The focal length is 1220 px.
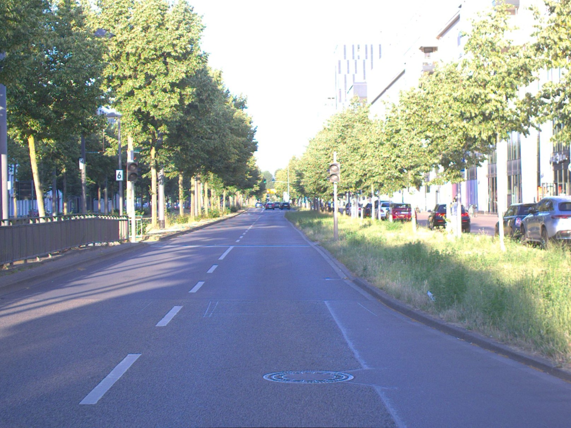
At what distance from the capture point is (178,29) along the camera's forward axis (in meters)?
50.6

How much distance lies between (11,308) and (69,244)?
12201 millimetres

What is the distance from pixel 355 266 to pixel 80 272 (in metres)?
6.47

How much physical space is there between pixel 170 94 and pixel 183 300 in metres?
30.7

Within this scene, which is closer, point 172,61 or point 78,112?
point 78,112

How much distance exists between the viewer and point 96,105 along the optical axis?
30.9 metres

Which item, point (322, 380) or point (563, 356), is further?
point (563, 356)

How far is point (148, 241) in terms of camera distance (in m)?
41.8

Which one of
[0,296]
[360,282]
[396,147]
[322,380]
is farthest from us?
[396,147]

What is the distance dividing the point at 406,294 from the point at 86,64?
14026mm

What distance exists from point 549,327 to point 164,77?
3902 centimetres

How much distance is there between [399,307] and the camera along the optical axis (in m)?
18.3

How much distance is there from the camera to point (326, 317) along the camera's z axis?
53.6ft

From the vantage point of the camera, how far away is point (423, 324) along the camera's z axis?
15.7 meters

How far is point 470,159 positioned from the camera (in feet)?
144

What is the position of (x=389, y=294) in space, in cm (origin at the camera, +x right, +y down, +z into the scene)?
(166, 129, 1957)

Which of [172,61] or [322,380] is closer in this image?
[322,380]

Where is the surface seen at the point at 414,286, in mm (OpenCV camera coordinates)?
(2045, 1148, 19473)

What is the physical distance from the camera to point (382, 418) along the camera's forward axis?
8589 mm

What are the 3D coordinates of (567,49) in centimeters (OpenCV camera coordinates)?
(519, -301, 2255)

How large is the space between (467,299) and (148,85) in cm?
3447

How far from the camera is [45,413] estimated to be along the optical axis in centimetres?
868

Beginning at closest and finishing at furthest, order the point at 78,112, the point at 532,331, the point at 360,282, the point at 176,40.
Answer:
the point at 532,331 → the point at 360,282 → the point at 78,112 → the point at 176,40
